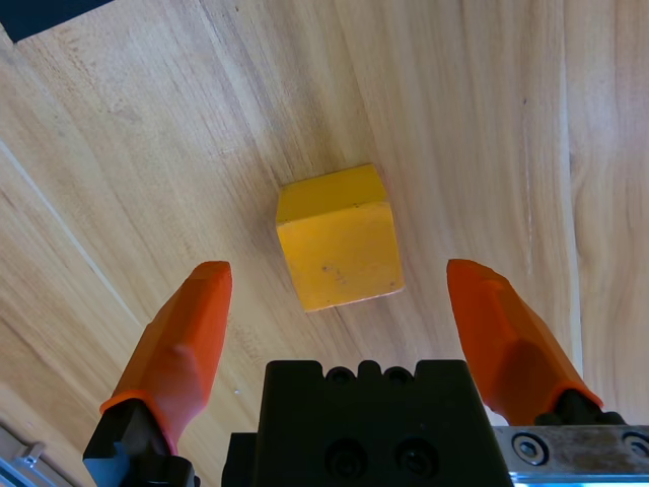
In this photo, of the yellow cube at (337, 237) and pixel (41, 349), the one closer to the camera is the yellow cube at (337, 237).
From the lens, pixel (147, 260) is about 0.185 meters away.
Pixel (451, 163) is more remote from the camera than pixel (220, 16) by 0.030 meters.
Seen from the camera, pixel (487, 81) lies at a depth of 0.154 meters.
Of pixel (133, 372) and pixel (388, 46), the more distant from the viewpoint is pixel (388, 46).
